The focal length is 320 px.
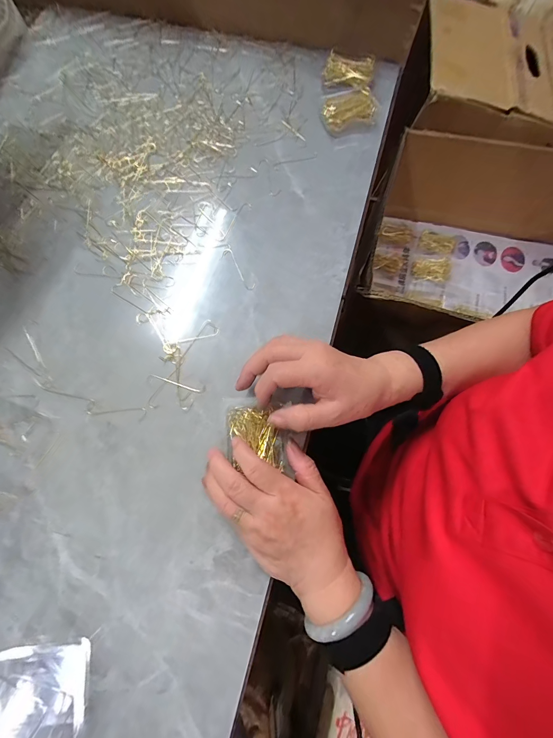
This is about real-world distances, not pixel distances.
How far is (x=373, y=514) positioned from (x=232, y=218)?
40.9cm

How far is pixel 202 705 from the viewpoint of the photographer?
0.267m

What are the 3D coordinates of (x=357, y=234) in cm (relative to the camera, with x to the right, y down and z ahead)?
(10.2, -16.9, 40.3)

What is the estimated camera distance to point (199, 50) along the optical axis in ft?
1.675

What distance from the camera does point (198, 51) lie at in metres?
0.510

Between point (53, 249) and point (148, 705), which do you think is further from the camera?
point (53, 249)

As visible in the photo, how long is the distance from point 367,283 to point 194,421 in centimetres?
31.1

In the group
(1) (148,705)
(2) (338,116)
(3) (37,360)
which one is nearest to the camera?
(1) (148,705)

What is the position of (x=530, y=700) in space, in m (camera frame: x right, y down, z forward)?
(0.129, 0.167, 0.163)

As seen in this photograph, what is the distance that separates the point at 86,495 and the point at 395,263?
660 mm

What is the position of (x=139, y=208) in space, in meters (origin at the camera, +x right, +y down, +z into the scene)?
(-0.176, -0.206, 0.413)

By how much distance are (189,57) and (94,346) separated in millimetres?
491

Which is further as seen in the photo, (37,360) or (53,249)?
(53,249)

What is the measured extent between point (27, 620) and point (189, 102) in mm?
648

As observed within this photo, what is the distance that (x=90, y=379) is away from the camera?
0.349 m

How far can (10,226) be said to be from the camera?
409mm

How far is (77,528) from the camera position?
0.306m

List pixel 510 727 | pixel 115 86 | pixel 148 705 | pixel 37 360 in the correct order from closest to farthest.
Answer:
pixel 510 727 < pixel 148 705 < pixel 37 360 < pixel 115 86

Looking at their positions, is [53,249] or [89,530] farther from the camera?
[53,249]

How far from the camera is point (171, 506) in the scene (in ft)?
1.013

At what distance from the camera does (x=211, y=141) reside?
44.9 centimetres

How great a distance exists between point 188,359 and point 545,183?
69.4 cm

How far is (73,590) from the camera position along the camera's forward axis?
289mm
